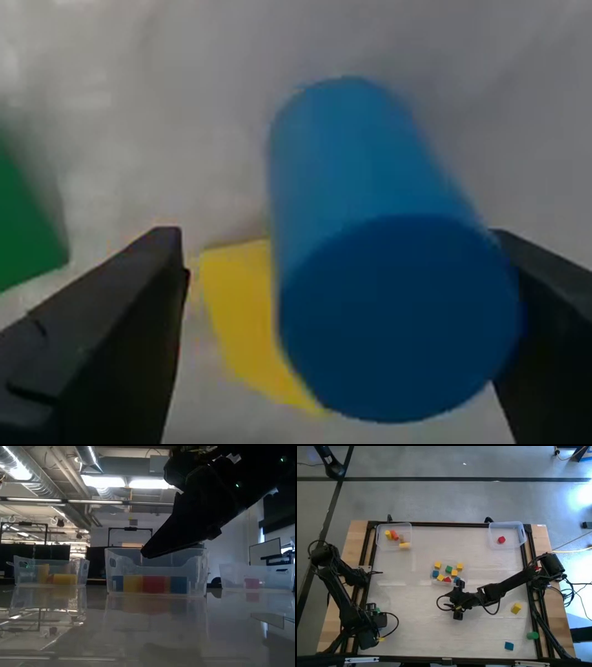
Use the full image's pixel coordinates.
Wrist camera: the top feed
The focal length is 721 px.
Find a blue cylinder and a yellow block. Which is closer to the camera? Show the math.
Blue cylinder: pixel (379, 256), depth: about 8.2 cm
Yellow block: pixel (240, 318), depth: about 14.3 cm
Compare the depths: 8.2 < 14.3
Closer to the camera: blue cylinder
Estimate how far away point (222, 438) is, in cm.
16.6
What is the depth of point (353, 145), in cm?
10.3
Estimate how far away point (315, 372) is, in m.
0.09
